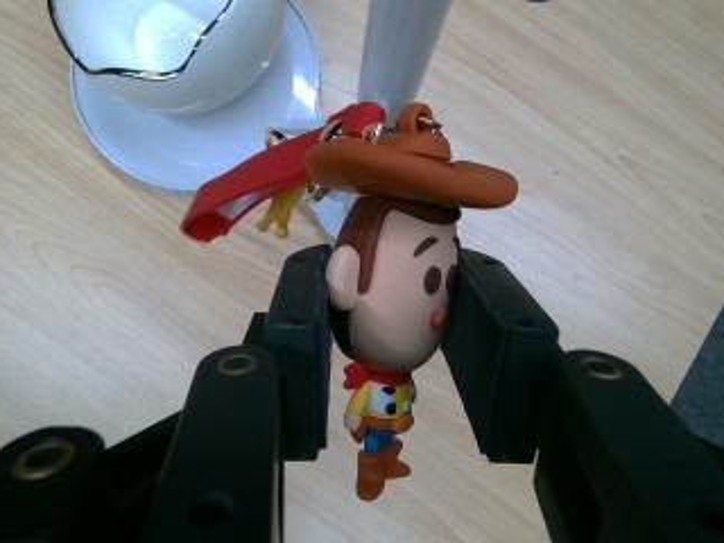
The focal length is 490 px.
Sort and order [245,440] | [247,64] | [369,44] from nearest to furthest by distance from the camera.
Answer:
[245,440]
[369,44]
[247,64]

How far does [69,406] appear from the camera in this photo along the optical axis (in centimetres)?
31.9

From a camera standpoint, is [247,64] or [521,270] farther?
[521,270]

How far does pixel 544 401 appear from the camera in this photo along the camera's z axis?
3.01 inches

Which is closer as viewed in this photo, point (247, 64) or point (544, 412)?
point (544, 412)

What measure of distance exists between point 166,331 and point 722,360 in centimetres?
116.1

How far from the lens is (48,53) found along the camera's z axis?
339 mm

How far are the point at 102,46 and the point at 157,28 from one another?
4.6cm

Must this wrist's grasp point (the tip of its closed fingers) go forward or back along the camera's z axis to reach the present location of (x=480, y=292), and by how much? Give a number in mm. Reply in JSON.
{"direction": "back", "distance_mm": 25}

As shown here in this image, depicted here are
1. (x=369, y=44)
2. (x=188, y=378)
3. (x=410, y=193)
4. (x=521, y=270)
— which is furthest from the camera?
(x=521, y=270)

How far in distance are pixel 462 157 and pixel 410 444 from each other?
206 millimetres

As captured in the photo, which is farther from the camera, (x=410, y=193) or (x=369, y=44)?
(x=369, y=44)

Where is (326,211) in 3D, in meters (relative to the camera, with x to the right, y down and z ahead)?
(-0.024, -0.040, 0.330)

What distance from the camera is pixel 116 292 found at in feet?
1.076

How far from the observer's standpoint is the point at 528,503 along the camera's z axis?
33.7 centimetres

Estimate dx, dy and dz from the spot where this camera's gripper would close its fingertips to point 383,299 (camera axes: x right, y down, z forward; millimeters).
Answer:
(-2, -1, -22)

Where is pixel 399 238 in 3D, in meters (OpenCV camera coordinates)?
(0.007, -0.006, 0.090)

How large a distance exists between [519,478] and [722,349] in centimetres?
97.2

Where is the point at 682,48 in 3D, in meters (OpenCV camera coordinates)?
(0.246, -0.171, 0.381)

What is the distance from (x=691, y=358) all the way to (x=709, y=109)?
0.621 ft

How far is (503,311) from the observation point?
8.0cm

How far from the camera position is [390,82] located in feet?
0.487

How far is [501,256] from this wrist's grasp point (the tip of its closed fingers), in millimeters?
258

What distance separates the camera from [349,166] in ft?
0.288

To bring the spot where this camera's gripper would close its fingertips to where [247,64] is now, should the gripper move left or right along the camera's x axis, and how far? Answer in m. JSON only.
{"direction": "left", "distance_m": 0.071}

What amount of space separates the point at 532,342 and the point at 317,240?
27.5 centimetres

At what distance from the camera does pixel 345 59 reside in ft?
1.167
